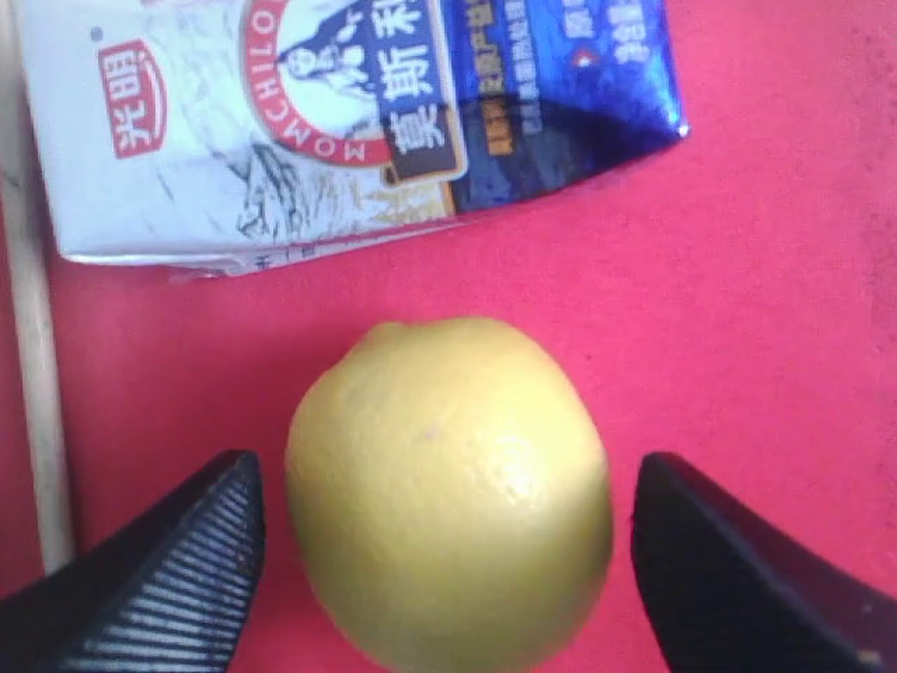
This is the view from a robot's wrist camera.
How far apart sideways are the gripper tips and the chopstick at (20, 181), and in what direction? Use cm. left: 9.1 cm
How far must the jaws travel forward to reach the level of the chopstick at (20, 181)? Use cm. roughly 5.1 cm
